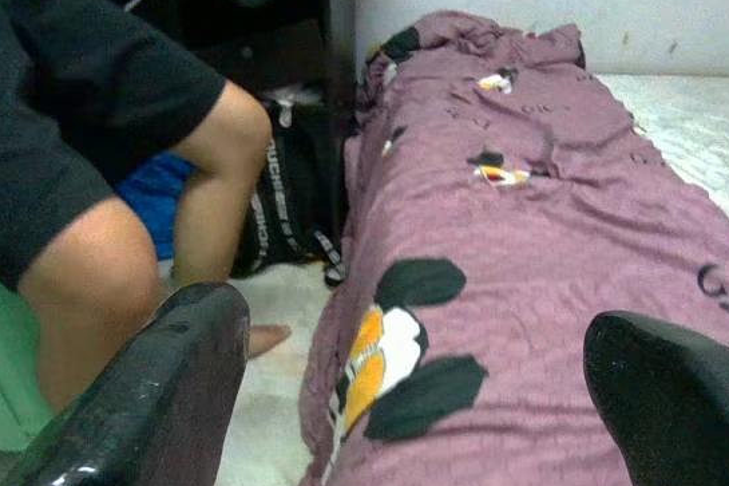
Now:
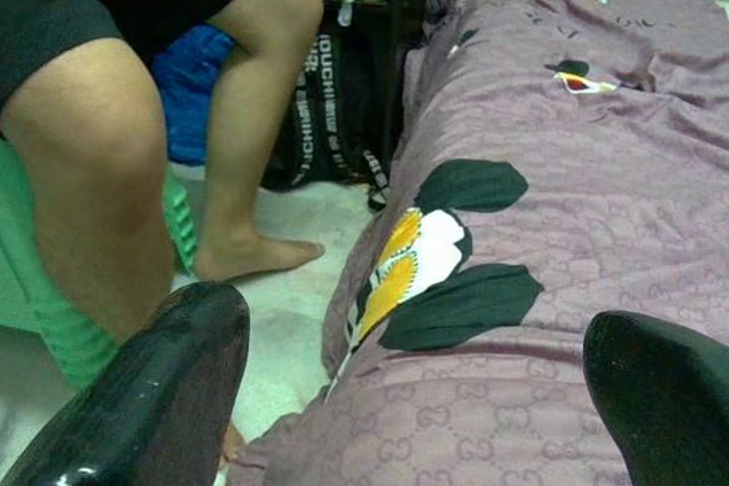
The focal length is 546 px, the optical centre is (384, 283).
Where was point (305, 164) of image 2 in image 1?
[262, 250]
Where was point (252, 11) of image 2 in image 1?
[208, 141]
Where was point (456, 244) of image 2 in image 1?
[415, 339]
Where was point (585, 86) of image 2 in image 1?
[502, 178]
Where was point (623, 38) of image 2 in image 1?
[529, 124]
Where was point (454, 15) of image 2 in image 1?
[382, 108]
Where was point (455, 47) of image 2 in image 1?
[388, 143]
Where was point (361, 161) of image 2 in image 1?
[314, 241]
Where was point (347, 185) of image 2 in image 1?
[303, 265]
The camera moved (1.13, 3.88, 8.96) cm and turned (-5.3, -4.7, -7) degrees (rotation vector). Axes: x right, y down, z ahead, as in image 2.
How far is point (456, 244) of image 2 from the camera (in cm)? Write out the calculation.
In image 1: (415, 339)
Lens distortion: small
With the camera's turn undone = (415, 339) rotated by (5.3, 4.7, 7) degrees = (456, 295)
Parallax in y = 295 − 244 = 51 px
Pixels from centre = 295 − 283 = 12 px
Depth = (focal length × move down − pixels from centre × move ahead) / parallax = (546 × 3.88 − 12 × 8.96) / 51 = (2118.48 − 107.52) / 51 = 2010.96 / 51 = 39.4 cm
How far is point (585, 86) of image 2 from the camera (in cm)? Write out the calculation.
In image 1: (502, 178)
Lens distortion: small
With the camera's turn undone = (502, 178) rotated by (5.3, 4.7, 7) degrees = (569, 140)
Parallax in y = 140 − 86 = 54 px
Pixels from centre = 140 − 283 = -143 px
Depth = (focal length × move down − pixels from centre × move ahead) / parallax = (546 × 3.88 − (-143) × 8.96) / 54 = (2118.48 − (-1281.28)) / 54 = 3399.76 / 54 = 63.0 cm
